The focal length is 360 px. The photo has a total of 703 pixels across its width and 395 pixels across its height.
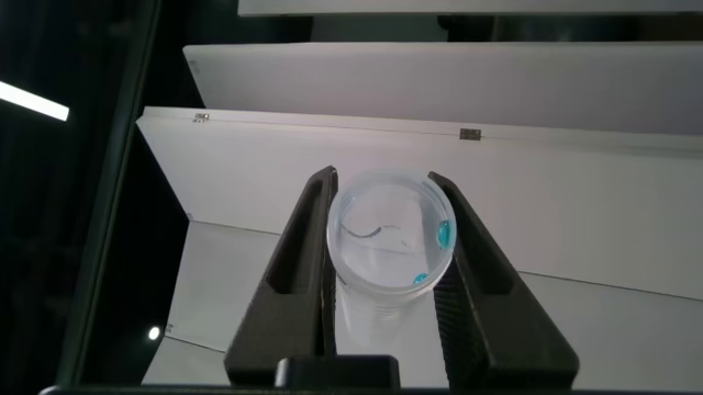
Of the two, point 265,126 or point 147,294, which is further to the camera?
point 147,294

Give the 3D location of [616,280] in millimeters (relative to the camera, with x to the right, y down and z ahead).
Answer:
(693, 215, 896)

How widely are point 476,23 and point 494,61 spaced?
0.502 meters

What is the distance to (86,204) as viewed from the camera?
2330 millimetres

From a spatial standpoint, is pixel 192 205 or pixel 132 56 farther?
pixel 132 56

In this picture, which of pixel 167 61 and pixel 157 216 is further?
pixel 167 61

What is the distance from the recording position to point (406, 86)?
99.0 cm

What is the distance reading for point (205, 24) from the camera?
2.499 metres

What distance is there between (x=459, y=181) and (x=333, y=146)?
0.317 m

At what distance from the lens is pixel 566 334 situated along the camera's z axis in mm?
912

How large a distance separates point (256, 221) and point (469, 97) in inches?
31.18

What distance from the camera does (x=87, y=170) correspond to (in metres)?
2.363

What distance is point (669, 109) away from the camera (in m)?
0.841

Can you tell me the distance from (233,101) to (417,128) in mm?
695

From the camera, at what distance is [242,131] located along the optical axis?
944 mm

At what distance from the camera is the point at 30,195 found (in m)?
2.093

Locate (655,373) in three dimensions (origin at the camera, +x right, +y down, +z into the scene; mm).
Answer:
(751, 430, 852)
